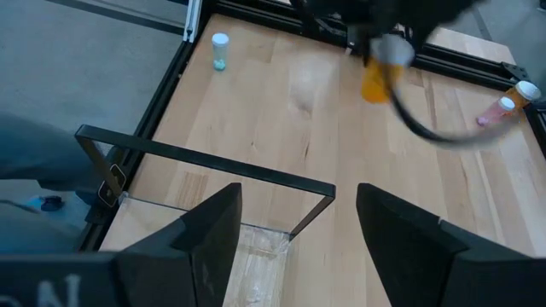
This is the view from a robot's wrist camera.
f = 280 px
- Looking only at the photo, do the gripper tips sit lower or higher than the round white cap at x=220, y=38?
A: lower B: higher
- A: lower
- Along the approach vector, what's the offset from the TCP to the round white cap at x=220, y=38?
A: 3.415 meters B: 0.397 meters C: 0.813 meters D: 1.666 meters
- B: 0.397 meters
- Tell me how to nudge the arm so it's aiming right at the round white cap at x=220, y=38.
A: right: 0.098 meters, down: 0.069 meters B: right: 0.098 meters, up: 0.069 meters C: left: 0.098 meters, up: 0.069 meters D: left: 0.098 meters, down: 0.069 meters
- C: left: 0.098 meters, up: 0.069 meters
